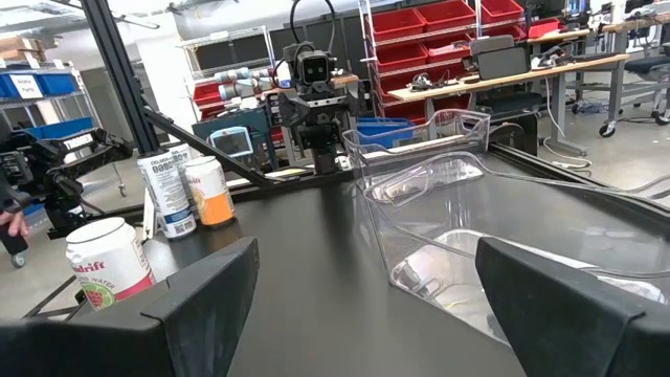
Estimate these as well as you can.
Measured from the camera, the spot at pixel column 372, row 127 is 2.2 m away.
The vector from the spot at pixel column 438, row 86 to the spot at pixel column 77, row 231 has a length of 2.4 m.
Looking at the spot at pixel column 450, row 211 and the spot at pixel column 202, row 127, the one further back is the spot at pixel column 202, row 127.
